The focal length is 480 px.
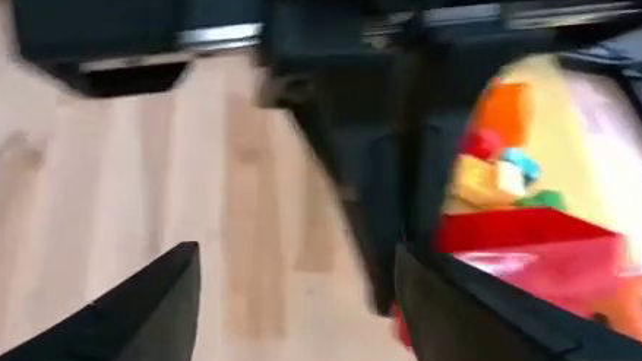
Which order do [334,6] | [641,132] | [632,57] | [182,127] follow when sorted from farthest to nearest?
[632,57], [641,132], [182,127], [334,6]

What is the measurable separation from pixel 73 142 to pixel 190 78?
0.12 m

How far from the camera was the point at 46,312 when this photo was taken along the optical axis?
0.28 metres

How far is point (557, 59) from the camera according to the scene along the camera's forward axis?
0.62 meters

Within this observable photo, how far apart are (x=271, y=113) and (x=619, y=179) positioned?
0.37 meters

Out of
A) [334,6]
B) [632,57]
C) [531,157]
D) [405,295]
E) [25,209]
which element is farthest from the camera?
[632,57]

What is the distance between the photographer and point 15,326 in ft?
0.87

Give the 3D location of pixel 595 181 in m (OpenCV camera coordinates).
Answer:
(0.276, 0.002, 0.515)

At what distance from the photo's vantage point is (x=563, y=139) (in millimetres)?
535

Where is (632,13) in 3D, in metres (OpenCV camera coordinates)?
(0.092, -0.050, 0.153)

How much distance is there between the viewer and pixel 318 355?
320mm

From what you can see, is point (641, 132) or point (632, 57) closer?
point (641, 132)

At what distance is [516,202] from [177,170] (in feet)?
0.94

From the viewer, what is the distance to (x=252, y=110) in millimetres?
422

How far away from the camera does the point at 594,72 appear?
63.6 centimetres

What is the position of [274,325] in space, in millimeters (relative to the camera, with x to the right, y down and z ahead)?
(-33, 98, 321)

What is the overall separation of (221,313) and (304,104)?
210 millimetres

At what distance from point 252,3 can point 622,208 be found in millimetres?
496

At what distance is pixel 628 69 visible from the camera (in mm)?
628

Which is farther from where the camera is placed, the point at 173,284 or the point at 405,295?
the point at 405,295

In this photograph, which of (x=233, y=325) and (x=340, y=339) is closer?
(x=233, y=325)

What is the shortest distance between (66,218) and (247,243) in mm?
129

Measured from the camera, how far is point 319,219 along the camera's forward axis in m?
0.38
